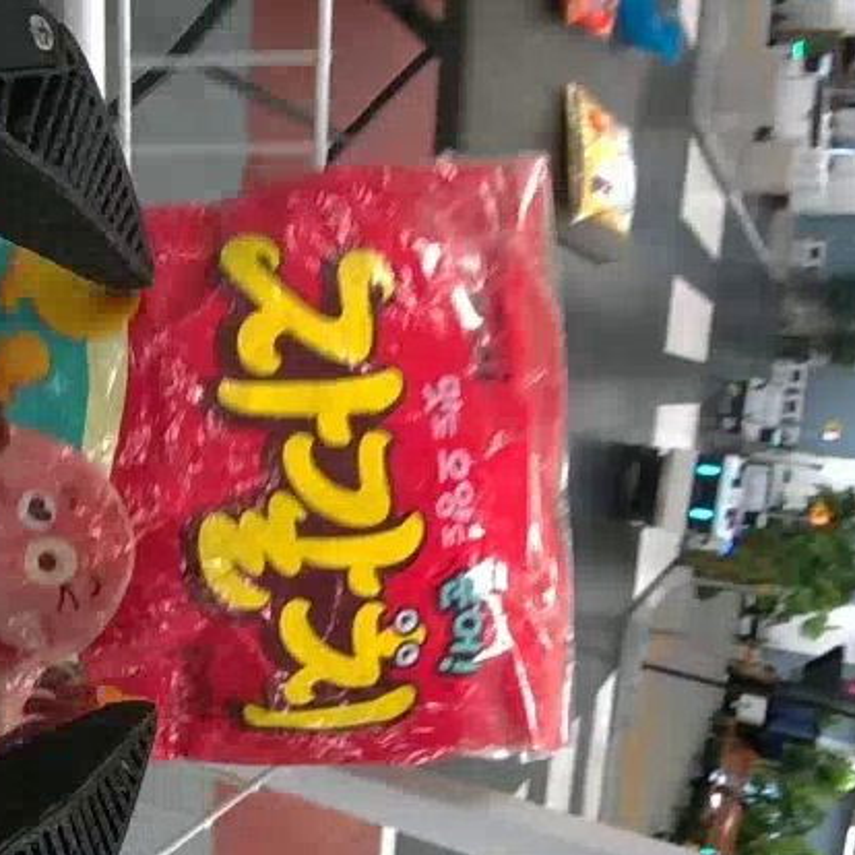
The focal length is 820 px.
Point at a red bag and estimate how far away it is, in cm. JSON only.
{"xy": [341, 453], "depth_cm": 19.9}
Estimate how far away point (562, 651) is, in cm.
26.3
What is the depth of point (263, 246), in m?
0.194
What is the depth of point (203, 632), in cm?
19.1
